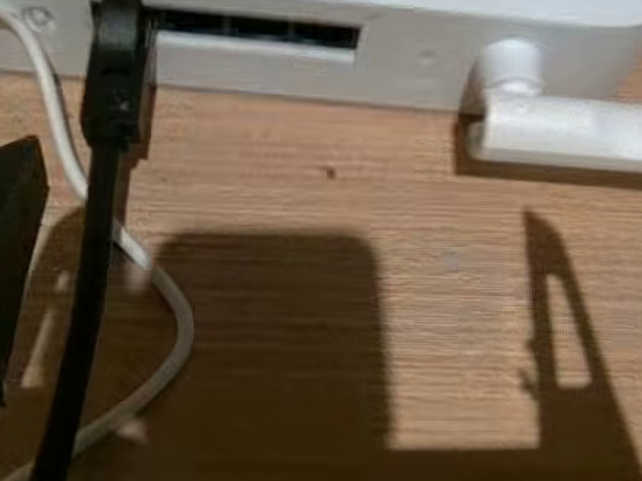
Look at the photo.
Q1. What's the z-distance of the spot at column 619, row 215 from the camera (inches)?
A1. The spot at column 619, row 215 appears at a camera distance of 8.0 in.

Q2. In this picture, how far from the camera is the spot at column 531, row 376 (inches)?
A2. The spot at column 531, row 376 appears at a camera distance of 7.1 in.

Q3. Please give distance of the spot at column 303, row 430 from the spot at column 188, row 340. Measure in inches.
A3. A string stretched from the spot at column 303, row 430 to the spot at column 188, row 340 would measure 1.1 in.

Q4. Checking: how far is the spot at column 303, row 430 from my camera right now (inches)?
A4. The spot at column 303, row 430 sits 6.7 in from the camera.

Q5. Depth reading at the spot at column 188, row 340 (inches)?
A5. In this image, the depth of the spot at column 188, row 340 is roughly 6.9 in.

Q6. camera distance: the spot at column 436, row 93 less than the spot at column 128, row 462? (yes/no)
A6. no

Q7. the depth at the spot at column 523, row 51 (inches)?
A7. Measured from the camera, the spot at column 523, row 51 is 7.4 in away.

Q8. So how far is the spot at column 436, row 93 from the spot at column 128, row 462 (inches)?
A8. The distance from the spot at column 436, row 93 to the spot at column 128, row 462 is 4.1 in.

